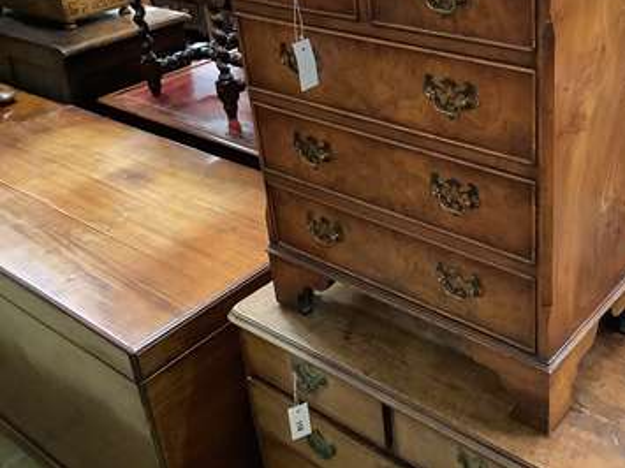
* **the drawer front near (x=402, y=88) depth (from camera):** 6 feet
* **the string tag near (x=303, y=50) z-depth:** 6 feet
* **point (x=217, y=351) distance from viewpoint:** 7 feet
* **point (x=287, y=134) camera distance:** 6 feet
* **point (x=523, y=197) camera distance:** 5 feet
* **depth to point (x=402, y=243):** 6 feet
